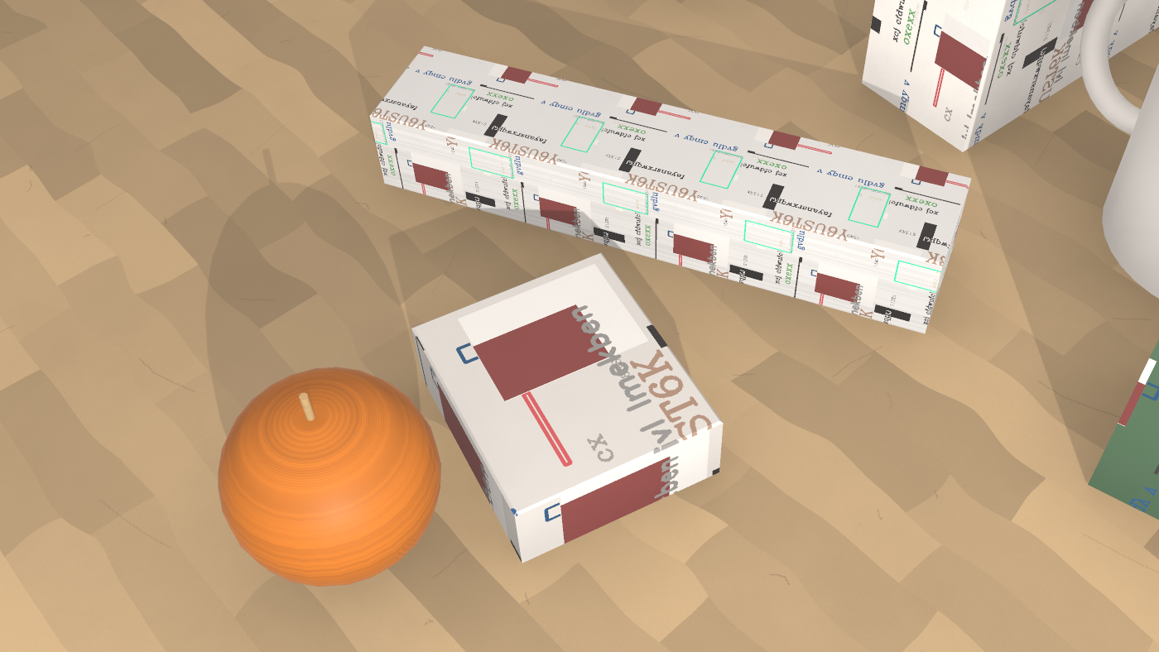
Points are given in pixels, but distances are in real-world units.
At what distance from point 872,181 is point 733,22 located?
152 mm

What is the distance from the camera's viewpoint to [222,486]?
0.375 metres

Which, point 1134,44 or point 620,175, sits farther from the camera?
point 1134,44

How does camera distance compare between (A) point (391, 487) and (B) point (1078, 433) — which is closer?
(A) point (391, 487)

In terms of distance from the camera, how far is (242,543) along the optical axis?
37.6 cm

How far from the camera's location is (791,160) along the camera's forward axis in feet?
1.516

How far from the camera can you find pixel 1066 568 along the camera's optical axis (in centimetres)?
39.5

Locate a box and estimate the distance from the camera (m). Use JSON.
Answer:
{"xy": [675, 184], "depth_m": 0.457}

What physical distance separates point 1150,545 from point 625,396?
17.0cm

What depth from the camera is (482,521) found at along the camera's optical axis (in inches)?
16.31

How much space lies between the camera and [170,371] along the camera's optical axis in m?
0.460

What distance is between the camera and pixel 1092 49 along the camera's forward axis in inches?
18.95

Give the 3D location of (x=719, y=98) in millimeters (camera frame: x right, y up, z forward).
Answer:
(60, 97, 543)

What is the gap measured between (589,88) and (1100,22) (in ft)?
0.627

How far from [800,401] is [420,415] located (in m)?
0.134

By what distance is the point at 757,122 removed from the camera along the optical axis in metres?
0.532

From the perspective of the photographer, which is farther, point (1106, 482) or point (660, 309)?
point (660, 309)

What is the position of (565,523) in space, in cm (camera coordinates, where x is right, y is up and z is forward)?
(-0.5, -6.2, 39.8)
